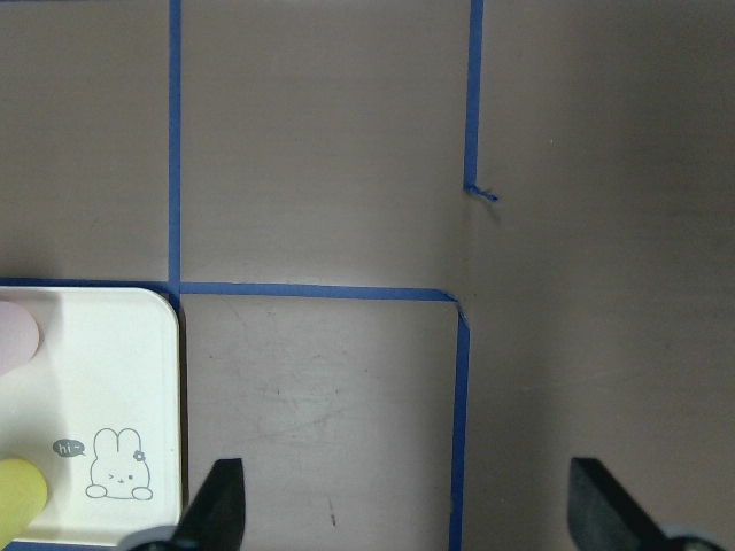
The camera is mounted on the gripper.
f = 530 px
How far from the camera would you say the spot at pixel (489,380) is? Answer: 43.1 centimetres
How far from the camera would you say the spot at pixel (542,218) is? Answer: 41.9 centimetres
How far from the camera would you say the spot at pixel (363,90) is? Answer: 42.2 centimetres
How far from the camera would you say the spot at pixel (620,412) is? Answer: 42.6 centimetres
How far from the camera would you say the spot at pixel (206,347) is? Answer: 44.6 centimetres
